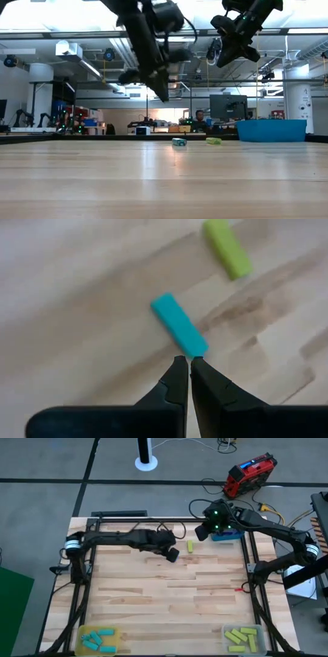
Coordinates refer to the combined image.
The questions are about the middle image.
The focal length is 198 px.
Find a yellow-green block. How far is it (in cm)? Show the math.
Location: (227, 247)
Edges: (214, 253), (237, 240)
Size in pixels = sqrt((237 - 214)**2 + (253 - 240)**2) = 26 px
Actual size ~ 3.0 cm
Distance = focal length * actual size / size in pixels = 198 * 3.0 / 26 = 22.8 cm
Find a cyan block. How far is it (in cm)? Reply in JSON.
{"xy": [179, 325], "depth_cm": 21.0}
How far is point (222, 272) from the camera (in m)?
0.239
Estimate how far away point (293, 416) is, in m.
0.035
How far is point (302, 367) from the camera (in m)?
0.245
